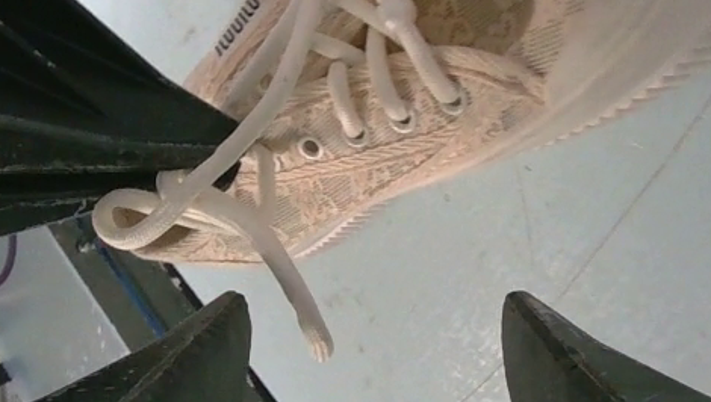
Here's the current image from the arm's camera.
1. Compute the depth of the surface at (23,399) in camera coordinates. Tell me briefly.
Along the camera's viewing axis, the surface at (23,399) is 82.8 centimeters out.
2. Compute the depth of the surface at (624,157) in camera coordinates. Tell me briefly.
Along the camera's viewing axis, the surface at (624,157) is 18.8 centimeters out.
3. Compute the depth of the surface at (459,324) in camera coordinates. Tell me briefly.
Along the camera's viewing axis, the surface at (459,324) is 25.4 centimeters out.
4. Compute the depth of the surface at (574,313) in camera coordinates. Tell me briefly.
Along the camera's viewing axis, the surface at (574,313) is 21.5 centimeters out.
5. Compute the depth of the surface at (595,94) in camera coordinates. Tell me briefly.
Along the camera's viewing axis, the surface at (595,94) is 14.7 centimeters out.
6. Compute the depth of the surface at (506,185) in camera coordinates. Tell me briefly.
Along the camera's viewing axis, the surface at (506,185) is 22.0 centimeters out.
